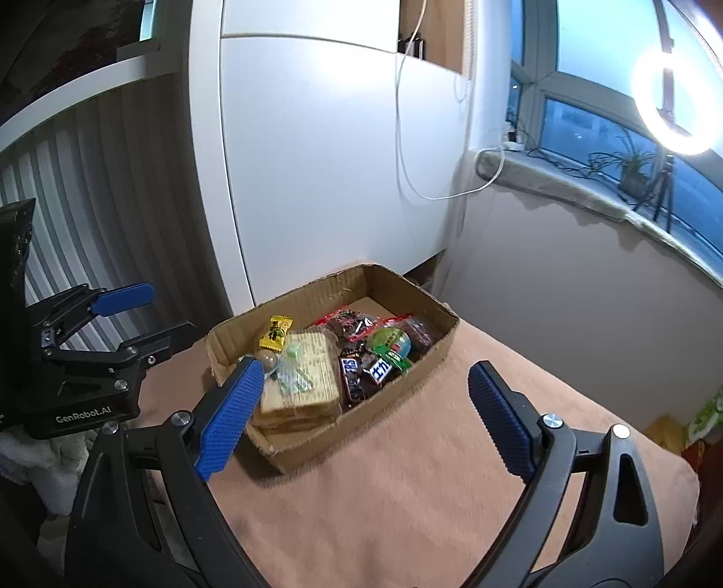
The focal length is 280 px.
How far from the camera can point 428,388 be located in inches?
12.09

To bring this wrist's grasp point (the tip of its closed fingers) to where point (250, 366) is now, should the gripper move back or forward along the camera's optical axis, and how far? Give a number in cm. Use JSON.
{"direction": "back", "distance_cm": 2.8}

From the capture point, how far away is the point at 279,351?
0.291 metres

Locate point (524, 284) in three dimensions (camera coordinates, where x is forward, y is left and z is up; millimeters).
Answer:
(698, -456, 6)

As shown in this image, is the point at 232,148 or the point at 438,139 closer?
the point at 232,148

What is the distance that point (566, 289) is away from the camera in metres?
0.601

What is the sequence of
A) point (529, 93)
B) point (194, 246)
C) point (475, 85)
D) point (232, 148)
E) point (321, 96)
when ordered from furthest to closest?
point (529, 93) → point (475, 85) → point (194, 246) → point (321, 96) → point (232, 148)

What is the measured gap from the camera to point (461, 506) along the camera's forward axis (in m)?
0.192

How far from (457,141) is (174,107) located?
0.636 meters

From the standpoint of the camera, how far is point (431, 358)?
28.6cm

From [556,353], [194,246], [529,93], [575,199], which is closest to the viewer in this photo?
[194,246]

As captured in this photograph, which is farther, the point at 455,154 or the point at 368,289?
the point at 455,154

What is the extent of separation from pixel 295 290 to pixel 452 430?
0.251m

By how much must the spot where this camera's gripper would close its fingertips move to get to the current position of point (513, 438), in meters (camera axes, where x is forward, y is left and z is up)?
(-0.061, -0.046, -0.011)

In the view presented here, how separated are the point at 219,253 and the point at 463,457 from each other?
0.377 metres

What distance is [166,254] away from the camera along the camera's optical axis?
38.2 cm

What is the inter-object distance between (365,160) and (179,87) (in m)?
0.325

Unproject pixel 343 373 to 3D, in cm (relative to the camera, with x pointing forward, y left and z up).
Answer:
(29.4, 2.3, -9.4)

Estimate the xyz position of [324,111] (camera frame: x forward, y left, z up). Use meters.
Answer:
(0.343, 0.057, 0.252)

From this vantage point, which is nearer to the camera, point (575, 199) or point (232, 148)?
point (232, 148)

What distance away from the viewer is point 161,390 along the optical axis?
0.268 metres

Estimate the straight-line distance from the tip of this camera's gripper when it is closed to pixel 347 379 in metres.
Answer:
0.155

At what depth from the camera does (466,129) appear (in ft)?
2.060

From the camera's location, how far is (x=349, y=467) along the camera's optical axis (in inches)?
8.98

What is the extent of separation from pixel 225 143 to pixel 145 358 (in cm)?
26.7

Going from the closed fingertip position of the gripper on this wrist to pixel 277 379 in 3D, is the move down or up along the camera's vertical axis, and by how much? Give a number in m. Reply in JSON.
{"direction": "down", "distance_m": 0.057}

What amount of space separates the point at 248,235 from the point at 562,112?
1.442 m
